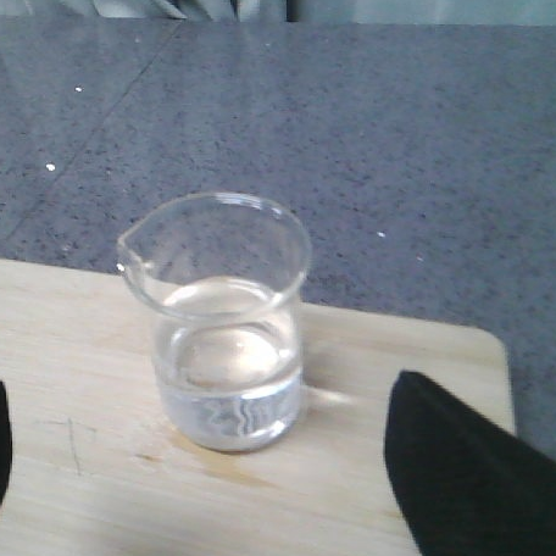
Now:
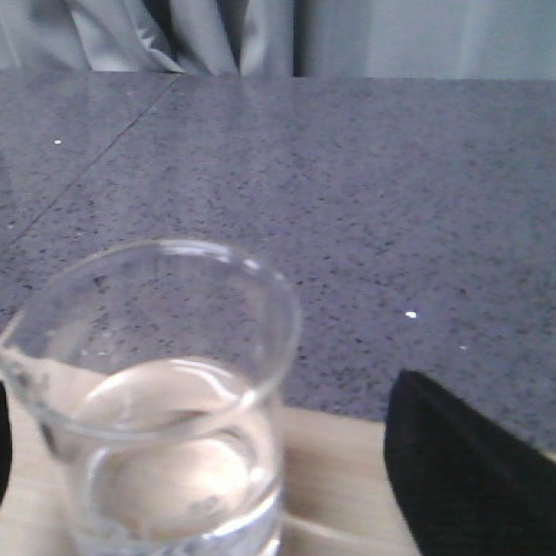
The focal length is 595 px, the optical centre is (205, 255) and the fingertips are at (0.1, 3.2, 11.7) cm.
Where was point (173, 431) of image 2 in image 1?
[227, 321]
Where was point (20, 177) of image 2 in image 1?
[50, 122]
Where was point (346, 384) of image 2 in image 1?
[330, 287]
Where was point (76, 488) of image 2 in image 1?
[162, 353]
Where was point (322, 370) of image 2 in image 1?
[312, 277]
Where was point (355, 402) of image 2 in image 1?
[336, 299]
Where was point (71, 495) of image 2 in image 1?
[158, 357]
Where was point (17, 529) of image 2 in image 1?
[104, 379]
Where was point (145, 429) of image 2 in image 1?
[209, 319]
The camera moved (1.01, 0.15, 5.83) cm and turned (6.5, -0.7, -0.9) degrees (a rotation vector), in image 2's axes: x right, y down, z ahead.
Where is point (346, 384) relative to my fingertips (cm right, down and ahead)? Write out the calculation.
Same point in image 1: (330, 287)
Lens distortion: small
Corrected for the turn = (330, 287) rotated by (-6.5, 0.7, 0.9) degrees = (338, 358)
Disparity in y = 358 − 384 = -26 px
Pixels from centre = 358 − 255 = 103 px
Depth = (focal length × move down − pixels from centre × move ahead) ÷ disparity = (595 × 0.15 − 103 × 5.83) ÷ (-26) = (89.25 − 600.49) ÷ (-26) = -511.24 ÷ (-26) = 19.7 cm
Right of the camera = (x − centre x) × depth ÷ focal length = (346 − 205) × 19.7 ÷ 595 = 4.7 cm
Down from the camera = (y − centre y) × depth ÷ focal length = (384 − 255) × 19.7 ÷ 595 = 4.3 cm
Offset = (right, down, depth) − fingertips = (4.7, 4.3, 19.7) − (0.1, 3.2, 11.7) = (4.6, 1.1, 8.0) cm
Between the fingers? no
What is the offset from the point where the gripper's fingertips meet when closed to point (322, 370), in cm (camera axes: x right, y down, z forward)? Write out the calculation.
Same point in image 1: (312, 277)
Lens distortion: small
Corrected for the turn = (312, 277) rotated by (-6.5, 0.7, 0.9) degrees = (320, 347)
Disparity in y = 347 − 370 = -23 px
Pixels from centre = 347 − 255 = 92 px
Depth = (focal length × move down − pixels from centre × move ahead) ÷ disparity = (595 × 0.15 − 92 × 5.83) ÷ (-23) = (89.25 − 536.36) ÷ (-23) = -447.11 ÷ (-23) = 19.4 cm
Right of the camera = (x − centre x) × depth ÷ focal length = (322 − 205) × 19.4 ÷ 595 = 3.8 cm
Down from the camera = (y − centre y) × depth ÷ focal length = (370 − 255) × 19.4 ÷ 595 = 3.7 cm
Offset = (right, down, depth) − fingertips = (3.8, 3.7, 19.4) − (0.1, 3.2, 11.7) = (3.7, 0.5, 7.7) cm
Between the fingers? no
